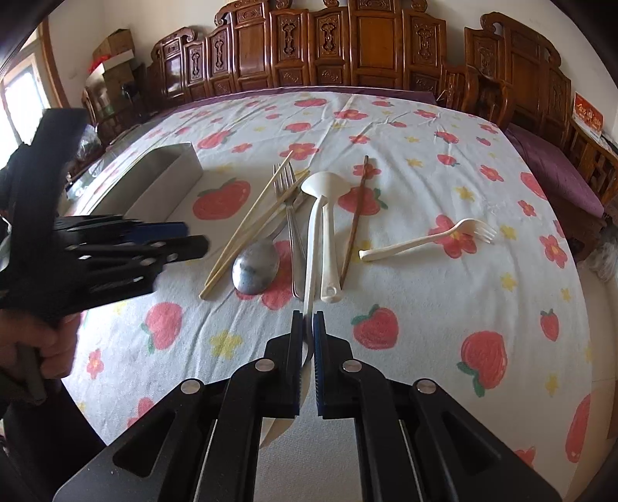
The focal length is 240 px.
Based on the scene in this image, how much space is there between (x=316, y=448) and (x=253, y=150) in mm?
384

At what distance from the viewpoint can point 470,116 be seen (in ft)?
1.355

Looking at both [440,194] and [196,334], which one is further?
[440,194]

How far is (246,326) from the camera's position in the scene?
177 millimetres

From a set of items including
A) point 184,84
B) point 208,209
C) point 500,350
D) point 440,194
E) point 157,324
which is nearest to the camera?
point 500,350

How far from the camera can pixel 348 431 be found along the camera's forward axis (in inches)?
4.88

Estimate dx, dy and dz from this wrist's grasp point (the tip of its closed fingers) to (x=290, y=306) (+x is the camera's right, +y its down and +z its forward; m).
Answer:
(-0.014, -0.001, 0.054)

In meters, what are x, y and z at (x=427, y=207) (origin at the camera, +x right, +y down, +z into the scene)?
(0.130, -0.058, 0.231)

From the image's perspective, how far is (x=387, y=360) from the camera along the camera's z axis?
5.89 inches

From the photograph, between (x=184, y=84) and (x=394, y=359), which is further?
(x=184, y=84)

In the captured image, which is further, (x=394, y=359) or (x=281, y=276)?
(x=281, y=276)

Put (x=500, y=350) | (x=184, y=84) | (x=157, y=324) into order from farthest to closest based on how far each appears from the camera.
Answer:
1. (x=184, y=84)
2. (x=157, y=324)
3. (x=500, y=350)

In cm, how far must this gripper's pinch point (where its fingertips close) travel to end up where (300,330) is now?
2.6

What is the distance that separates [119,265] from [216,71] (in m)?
1.604

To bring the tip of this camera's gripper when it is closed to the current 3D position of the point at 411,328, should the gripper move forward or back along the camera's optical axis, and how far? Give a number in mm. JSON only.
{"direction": "forward", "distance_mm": 31}

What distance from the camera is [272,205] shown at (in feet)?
0.842

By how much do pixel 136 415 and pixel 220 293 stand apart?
0.142 m

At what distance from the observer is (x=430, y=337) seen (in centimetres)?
15.4

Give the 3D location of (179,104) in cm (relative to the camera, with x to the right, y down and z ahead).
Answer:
(-94.4, -114.8, 128.4)

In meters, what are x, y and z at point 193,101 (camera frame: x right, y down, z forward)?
(-0.799, -1.110, 1.247)

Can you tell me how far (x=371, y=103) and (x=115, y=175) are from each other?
2.132 feet

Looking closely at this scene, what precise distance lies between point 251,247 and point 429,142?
0.331m

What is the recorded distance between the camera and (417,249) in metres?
0.201

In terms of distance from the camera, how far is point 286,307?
18.3 cm

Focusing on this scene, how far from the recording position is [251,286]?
19.2cm

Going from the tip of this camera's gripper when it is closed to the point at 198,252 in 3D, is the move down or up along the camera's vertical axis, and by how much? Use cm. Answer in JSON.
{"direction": "up", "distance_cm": 4.3}

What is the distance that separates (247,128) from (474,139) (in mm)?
452
